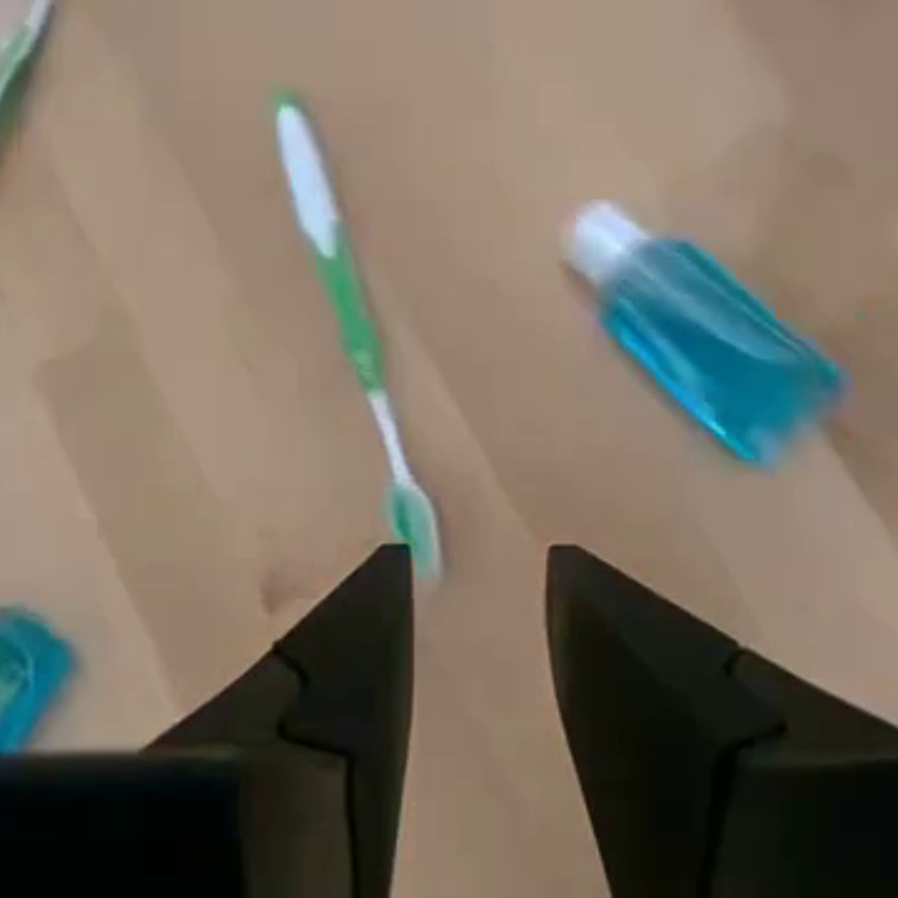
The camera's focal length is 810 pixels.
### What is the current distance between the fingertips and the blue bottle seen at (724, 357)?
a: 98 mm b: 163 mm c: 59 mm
b

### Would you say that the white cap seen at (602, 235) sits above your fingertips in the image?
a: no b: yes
b

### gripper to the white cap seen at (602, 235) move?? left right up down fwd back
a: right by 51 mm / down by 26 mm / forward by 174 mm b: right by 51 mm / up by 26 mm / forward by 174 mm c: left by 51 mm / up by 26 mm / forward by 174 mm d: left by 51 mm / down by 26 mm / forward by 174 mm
b

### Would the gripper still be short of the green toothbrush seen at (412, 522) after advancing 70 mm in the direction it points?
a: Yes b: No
a

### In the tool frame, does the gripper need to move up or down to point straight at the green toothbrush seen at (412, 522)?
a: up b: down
b

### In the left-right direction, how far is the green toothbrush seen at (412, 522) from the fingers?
Left by 11 mm.

